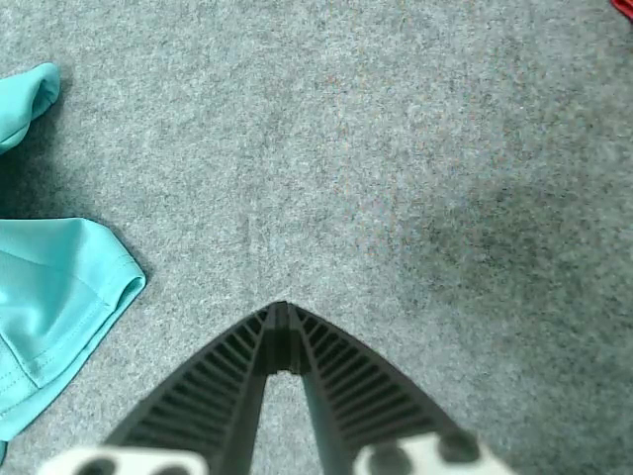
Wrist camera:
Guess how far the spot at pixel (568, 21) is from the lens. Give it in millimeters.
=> 230 mm.
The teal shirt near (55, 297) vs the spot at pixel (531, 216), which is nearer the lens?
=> The spot at pixel (531, 216).
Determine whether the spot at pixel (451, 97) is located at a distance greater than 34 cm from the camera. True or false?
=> False.
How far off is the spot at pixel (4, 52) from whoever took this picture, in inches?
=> 12.5 in.
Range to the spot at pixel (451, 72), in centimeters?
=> 24.0 cm.
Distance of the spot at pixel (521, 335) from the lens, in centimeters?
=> 21.0 cm.
